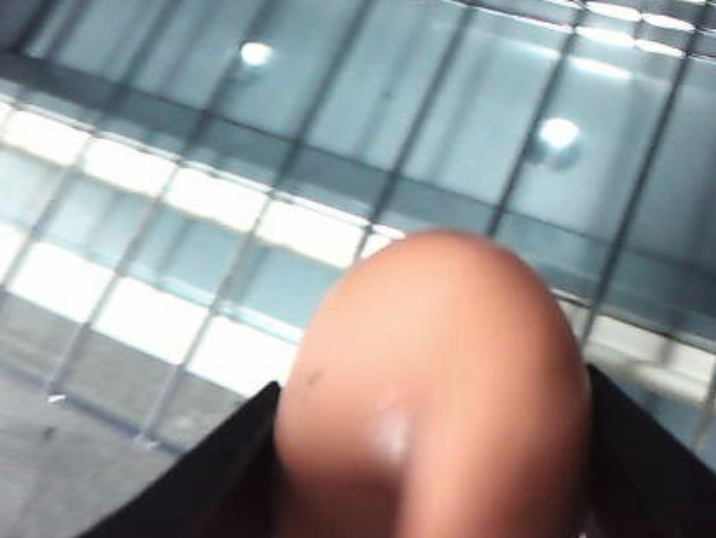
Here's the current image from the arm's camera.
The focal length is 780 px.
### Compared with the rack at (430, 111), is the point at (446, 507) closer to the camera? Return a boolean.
true

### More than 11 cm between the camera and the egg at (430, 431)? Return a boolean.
false

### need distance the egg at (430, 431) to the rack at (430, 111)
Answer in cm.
15.2 cm

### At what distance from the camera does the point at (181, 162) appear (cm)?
22.3 cm

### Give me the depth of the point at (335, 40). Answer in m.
0.244 m

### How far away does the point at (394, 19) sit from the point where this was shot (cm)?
24.0 cm

